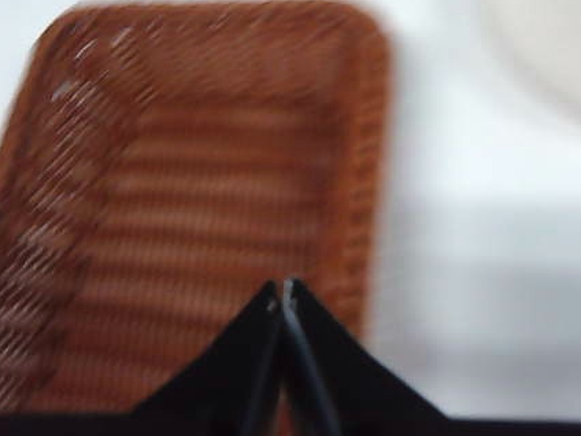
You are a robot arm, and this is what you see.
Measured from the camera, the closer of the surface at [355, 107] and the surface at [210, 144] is the surface at [355, 107].
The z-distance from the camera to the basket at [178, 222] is 349 mm.
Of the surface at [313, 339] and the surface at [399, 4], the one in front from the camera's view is the surface at [313, 339].
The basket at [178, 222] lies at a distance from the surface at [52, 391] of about 107 mm.
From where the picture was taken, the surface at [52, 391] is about 323 mm away.
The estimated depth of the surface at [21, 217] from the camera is 318 mm.
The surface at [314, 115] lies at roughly 355 mm from the camera.
